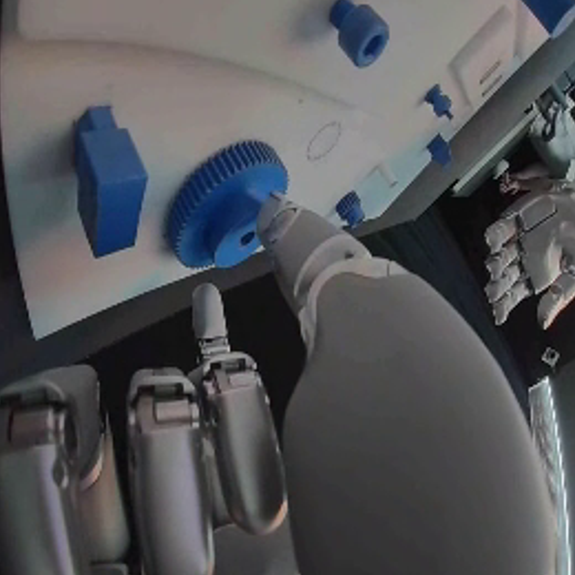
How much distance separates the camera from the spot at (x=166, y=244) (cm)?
Around 13.9 centimeters.
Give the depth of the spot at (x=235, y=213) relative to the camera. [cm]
Around 12.1 centimeters.
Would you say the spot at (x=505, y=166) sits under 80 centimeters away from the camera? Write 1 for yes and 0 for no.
0
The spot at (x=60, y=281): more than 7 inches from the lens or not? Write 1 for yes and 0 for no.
0
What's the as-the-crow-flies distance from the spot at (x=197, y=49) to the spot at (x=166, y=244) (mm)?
Around 85 millimeters.
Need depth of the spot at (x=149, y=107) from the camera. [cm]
Around 7.8 centimeters.
